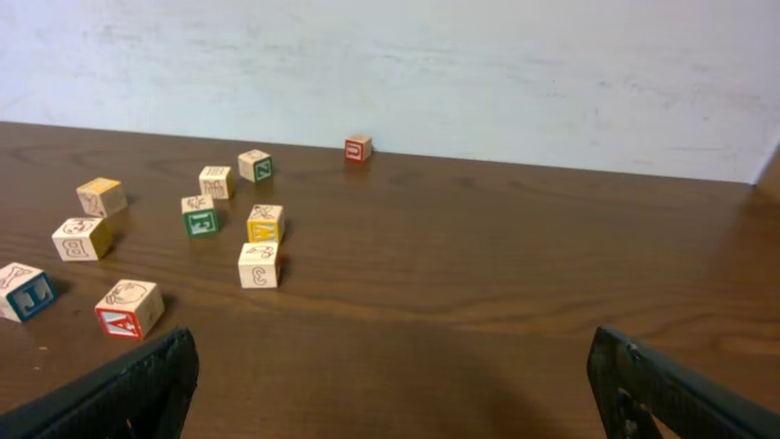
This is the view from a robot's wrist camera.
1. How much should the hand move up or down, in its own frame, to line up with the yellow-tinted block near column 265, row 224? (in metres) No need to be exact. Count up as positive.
-0.09
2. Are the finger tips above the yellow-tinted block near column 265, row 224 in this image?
No.
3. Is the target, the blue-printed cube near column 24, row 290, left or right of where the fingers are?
left
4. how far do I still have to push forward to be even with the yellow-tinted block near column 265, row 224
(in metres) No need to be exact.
0.27
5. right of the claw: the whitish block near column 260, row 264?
No.
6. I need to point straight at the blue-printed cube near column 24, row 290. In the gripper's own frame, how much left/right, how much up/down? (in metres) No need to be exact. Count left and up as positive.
(0.27, -0.10)
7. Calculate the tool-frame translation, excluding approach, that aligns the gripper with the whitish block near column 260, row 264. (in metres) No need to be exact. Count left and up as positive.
(0.11, -0.10)
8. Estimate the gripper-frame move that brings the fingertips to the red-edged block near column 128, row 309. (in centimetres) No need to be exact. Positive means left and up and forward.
(18, -10, 15)
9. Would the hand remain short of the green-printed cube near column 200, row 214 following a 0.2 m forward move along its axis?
Yes.
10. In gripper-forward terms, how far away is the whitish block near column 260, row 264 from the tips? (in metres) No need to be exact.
0.21
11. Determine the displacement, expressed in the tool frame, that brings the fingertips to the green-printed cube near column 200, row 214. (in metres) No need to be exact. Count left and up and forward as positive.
(0.19, -0.09, 0.29)
